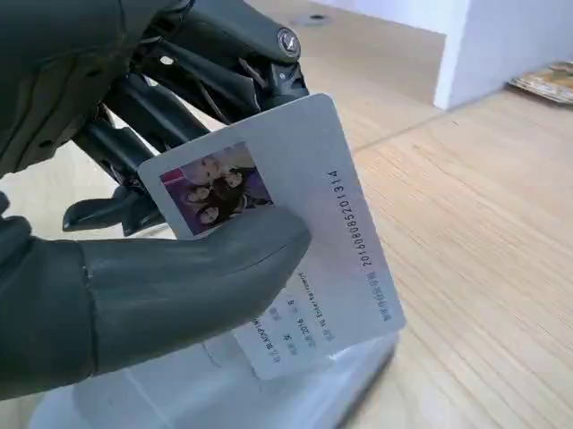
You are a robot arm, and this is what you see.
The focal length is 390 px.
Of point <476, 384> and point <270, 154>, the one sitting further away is point <476, 384>.
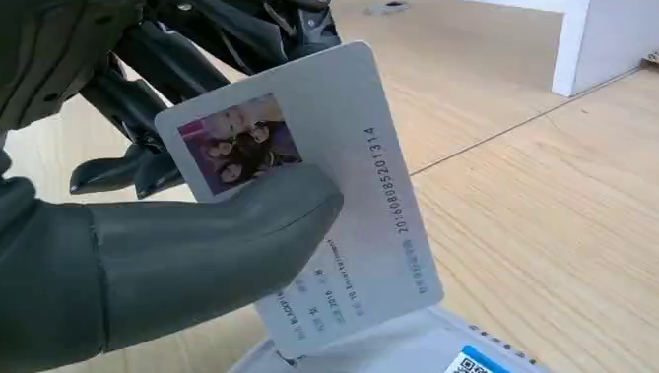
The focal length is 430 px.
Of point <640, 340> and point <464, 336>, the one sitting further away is point <640, 340>.
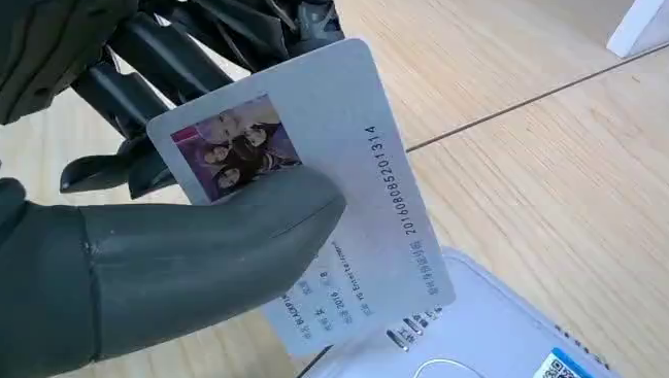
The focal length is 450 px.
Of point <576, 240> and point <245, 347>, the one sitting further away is point <576, 240>.
